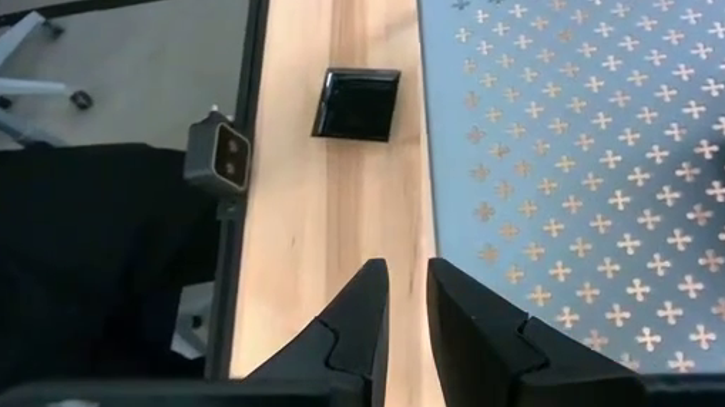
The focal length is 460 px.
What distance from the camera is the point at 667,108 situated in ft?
0.551

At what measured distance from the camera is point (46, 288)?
23.65 inches

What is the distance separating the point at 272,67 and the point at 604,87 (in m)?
0.301

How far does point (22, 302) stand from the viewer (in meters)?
0.593

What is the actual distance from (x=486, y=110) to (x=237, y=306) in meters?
0.249

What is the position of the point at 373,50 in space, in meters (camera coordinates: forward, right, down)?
(0.393, 0.010, -0.130)

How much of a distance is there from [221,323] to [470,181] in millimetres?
248

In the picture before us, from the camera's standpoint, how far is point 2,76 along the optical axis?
5.746 feet

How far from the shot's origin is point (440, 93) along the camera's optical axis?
0.632ft

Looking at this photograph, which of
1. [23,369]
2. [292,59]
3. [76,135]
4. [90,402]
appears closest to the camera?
[90,402]

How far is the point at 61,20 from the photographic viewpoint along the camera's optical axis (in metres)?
1.814

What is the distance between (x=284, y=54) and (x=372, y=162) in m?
0.137

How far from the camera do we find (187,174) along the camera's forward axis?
33.4 centimetres

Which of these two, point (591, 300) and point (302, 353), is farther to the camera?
point (591, 300)

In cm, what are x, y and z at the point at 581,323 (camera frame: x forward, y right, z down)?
(15.4, 7.4, 4.1)

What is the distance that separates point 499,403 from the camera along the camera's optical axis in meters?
0.062

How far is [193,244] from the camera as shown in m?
0.644

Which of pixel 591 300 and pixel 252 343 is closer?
pixel 591 300

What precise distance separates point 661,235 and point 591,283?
2.9 centimetres

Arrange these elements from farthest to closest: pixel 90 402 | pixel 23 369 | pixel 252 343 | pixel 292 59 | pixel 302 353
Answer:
pixel 23 369, pixel 292 59, pixel 252 343, pixel 302 353, pixel 90 402

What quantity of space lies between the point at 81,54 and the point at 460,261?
77.69 inches

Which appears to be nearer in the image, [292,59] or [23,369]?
[292,59]

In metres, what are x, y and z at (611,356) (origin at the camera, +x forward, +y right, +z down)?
(0.149, 0.082, 0.050)
